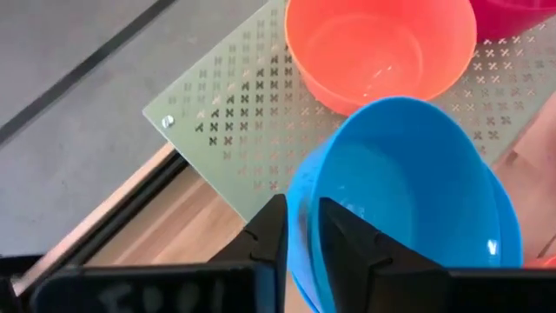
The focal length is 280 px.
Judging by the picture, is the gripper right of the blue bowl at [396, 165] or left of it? Left
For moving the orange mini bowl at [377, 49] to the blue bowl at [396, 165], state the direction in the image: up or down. Down
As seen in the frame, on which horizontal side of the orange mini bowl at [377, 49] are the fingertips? Left
